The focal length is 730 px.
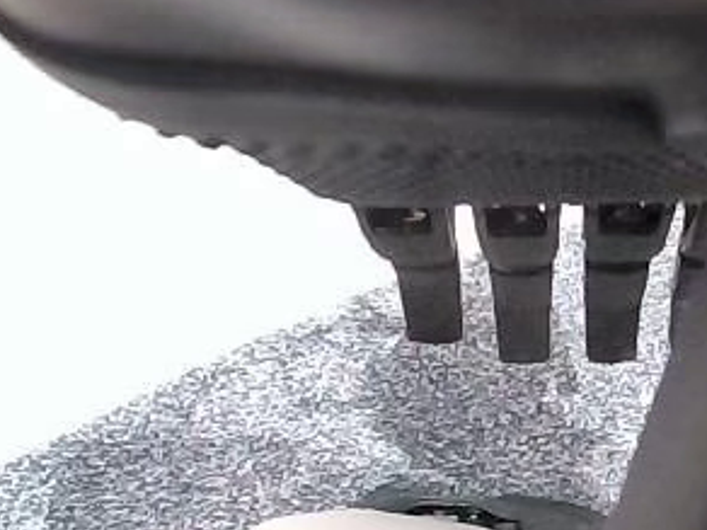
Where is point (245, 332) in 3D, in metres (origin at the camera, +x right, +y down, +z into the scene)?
(-0.067, 0.045, 0.510)

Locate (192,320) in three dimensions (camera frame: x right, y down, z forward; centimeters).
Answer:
(-9.9, 3.8, 51.6)

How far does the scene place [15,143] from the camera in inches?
22.13

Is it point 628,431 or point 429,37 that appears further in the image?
point 628,431

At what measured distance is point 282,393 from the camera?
49.6cm

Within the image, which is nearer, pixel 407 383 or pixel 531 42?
pixel 531 42

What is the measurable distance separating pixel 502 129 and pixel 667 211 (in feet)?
0.25

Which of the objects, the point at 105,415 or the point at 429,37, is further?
the point at 105,415

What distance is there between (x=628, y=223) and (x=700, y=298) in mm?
74

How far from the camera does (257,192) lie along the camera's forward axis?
1.760ft

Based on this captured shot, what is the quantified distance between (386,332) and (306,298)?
0.06m

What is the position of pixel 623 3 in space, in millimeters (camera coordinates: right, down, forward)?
(17, -17, 48)

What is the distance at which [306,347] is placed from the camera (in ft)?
1.65

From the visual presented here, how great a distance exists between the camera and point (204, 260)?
52.7 cm

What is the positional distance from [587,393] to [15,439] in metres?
0.36

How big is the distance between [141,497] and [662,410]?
470 millimetres

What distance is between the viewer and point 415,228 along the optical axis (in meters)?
0.15

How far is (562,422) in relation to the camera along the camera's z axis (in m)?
0.47

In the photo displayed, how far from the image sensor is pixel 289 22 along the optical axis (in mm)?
57

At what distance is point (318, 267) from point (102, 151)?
0.512ft

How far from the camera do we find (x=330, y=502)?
0.47 metres
